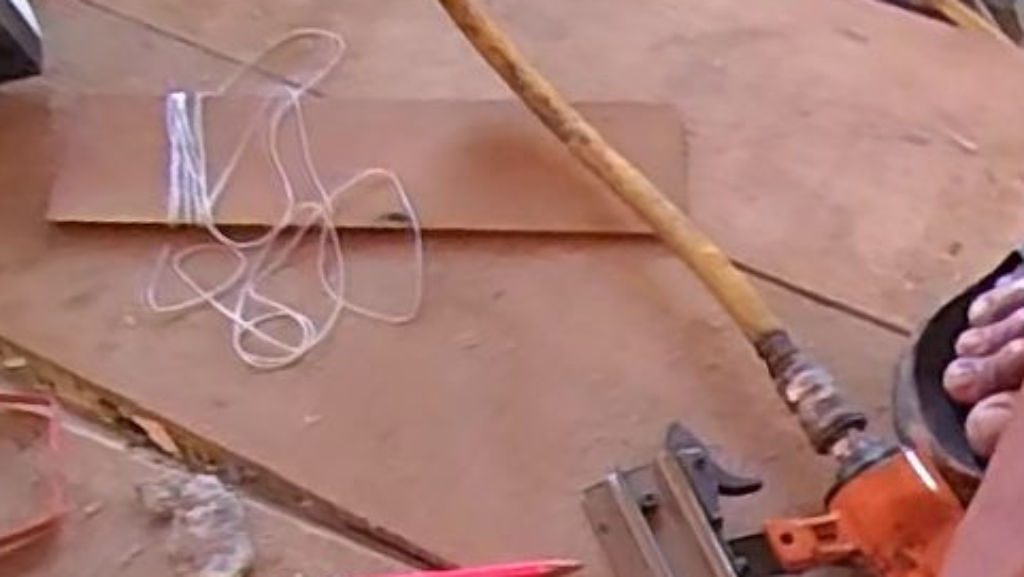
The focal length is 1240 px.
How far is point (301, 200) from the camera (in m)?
0.591
